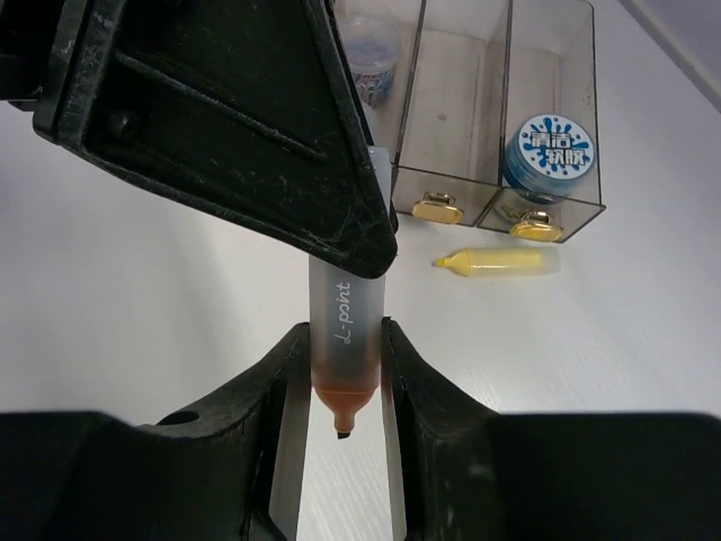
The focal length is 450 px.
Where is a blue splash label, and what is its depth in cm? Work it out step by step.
Position in the image: (554, 145)
Edges: (519, 147), (593, 147)
Size in pixels = 593 - 519 = 74 px
Real size ~ 5.8 cm
Depth = focal length * real size / size in pixels = 450 * 5.8 / 74 = 35.3 cm
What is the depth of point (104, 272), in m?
0.35
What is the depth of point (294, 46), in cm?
10.2
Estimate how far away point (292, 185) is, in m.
0.11
